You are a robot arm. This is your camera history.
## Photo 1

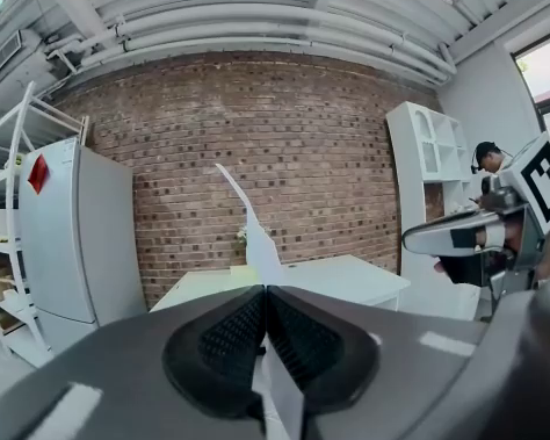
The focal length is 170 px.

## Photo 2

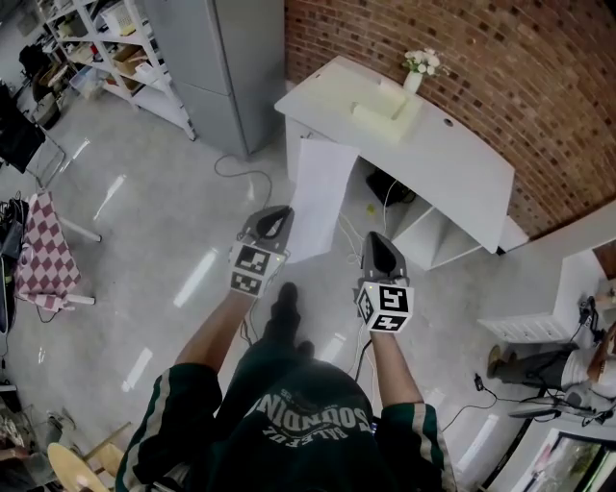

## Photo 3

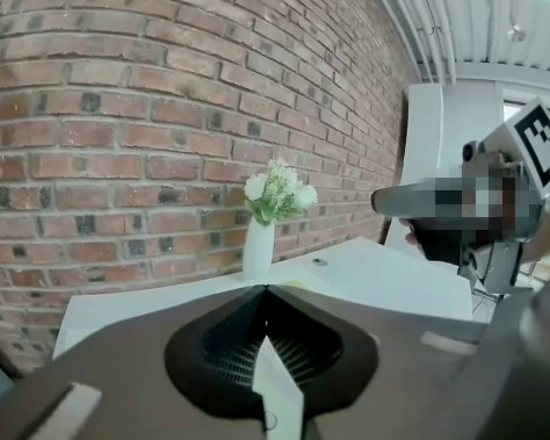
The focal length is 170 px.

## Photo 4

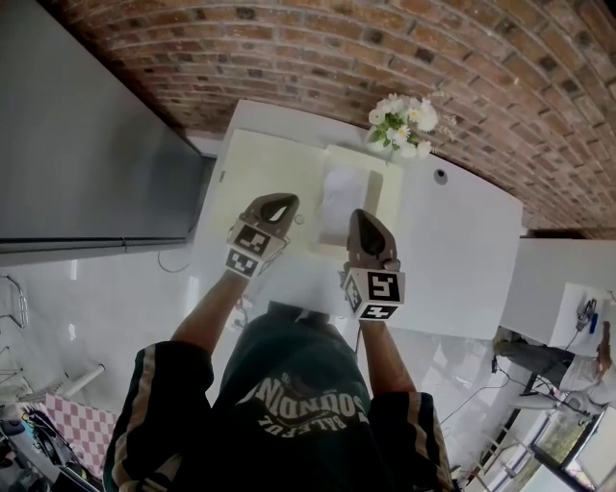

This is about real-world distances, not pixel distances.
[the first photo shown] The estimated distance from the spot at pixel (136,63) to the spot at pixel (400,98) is 271.5 centimeters.
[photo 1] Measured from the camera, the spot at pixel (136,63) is 94.3 centimeters away.
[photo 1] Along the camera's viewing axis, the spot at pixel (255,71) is 114.5 centimeters out.
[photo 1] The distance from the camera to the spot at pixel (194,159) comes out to 111.6 centimeters.
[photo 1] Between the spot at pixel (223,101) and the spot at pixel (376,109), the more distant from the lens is the spot at pixel (376,109).
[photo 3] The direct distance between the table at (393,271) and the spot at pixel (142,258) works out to 85.4 centimeters.
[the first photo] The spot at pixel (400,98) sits 141.5 centimeters from the camera.
